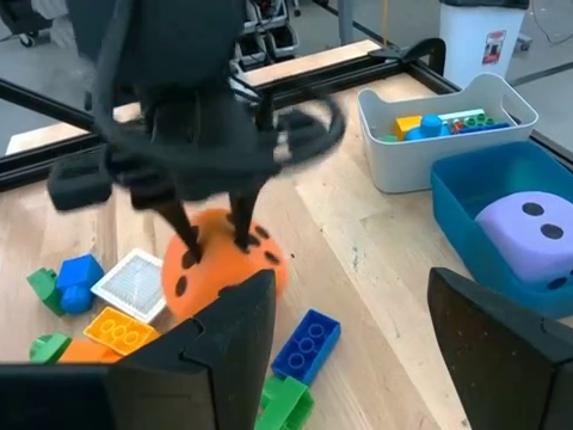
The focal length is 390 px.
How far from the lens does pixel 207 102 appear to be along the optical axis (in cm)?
21.3

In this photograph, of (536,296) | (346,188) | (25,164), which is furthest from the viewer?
(25,164)

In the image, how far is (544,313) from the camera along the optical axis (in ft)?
1.007

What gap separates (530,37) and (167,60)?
127.16 inches

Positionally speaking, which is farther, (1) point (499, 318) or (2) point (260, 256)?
(2) point (260, 256)

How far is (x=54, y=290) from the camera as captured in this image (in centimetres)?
40.9

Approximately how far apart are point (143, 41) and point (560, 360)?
6.44 inches

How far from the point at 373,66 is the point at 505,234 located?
0.506 meters

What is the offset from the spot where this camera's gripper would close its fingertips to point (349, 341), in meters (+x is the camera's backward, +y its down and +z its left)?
(-0.239, 0.096, -0.040)

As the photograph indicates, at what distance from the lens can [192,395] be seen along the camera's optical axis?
0.053 meters

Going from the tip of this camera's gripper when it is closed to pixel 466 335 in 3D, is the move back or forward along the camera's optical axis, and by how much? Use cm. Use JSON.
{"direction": "back", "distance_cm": 2.8}

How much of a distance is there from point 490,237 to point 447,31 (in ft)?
6.616

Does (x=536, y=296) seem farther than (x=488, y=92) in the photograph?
No

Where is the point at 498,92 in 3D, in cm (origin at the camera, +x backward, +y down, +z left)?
(-48.9, -16.3, -28.2)

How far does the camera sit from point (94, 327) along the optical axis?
1.242 ft

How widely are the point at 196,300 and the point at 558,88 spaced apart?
2592 millimetres

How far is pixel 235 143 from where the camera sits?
0.671 ft

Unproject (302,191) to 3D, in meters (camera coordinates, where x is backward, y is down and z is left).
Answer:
(-0.509, -0.031, -0.023)

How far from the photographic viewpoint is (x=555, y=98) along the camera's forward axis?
205.7 centimetres

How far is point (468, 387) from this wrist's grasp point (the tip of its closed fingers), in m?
0.040

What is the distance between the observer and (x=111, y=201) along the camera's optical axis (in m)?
0.557

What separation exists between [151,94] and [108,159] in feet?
0.185

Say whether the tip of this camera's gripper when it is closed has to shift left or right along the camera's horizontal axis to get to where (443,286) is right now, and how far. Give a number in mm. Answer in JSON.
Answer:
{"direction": "right", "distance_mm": 20}

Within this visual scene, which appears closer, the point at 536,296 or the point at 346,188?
the point at 536,296

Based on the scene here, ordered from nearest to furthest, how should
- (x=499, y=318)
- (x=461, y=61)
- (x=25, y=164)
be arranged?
(x=499, y=318), (x=25, y=164), (x=461, y=61)

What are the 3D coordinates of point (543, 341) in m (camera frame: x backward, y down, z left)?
(-0.060, 0.021, -0.042)

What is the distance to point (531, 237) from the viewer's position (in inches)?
11.68
